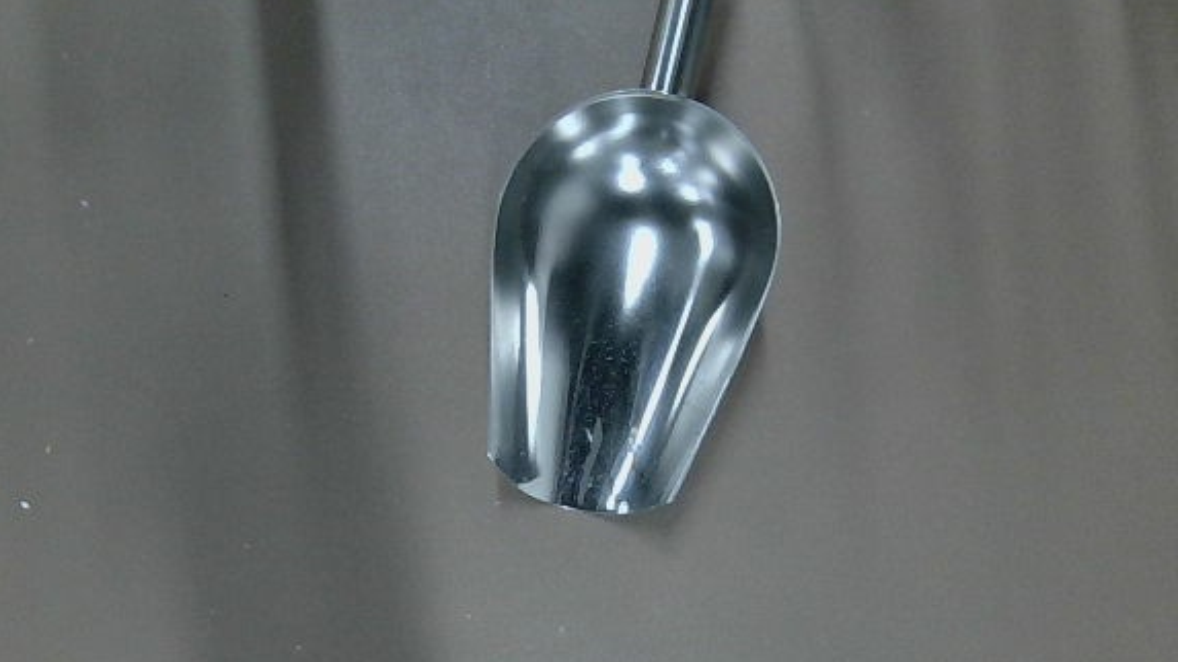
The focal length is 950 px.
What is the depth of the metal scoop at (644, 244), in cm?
32.0
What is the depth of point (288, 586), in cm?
36.1
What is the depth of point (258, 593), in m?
0.36
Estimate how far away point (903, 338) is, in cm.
35.2
